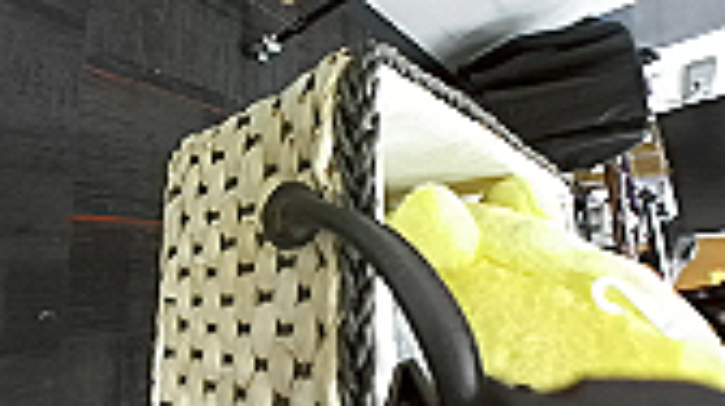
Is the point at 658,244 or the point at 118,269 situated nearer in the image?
the point at 118,269

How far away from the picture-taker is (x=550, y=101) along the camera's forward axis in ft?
4.617

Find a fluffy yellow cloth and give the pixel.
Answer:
[541,291]

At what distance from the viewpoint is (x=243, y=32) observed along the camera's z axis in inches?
46.57

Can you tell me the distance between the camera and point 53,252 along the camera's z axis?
2.406 feet

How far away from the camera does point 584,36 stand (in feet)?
4.680

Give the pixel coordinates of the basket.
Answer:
[252,269]

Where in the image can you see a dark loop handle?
(403, 265)

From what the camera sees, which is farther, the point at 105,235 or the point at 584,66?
the point at 584,66

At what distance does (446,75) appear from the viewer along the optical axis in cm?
203.2

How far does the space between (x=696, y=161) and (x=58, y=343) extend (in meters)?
2.382

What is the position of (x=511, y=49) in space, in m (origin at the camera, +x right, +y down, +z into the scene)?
(0.630, -0.672, 1.577)

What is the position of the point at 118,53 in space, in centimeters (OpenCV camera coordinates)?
(-54.8, -36.7, 88.3)

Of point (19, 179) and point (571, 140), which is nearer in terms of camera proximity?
point (19, 179)

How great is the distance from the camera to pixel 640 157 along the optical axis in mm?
2105

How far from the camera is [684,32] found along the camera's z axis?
6.021ft

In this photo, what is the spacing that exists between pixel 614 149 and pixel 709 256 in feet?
12.789

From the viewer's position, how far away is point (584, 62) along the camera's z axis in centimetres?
139.4

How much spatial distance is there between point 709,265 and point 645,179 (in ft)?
9.242

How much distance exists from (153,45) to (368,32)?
102.4 cm
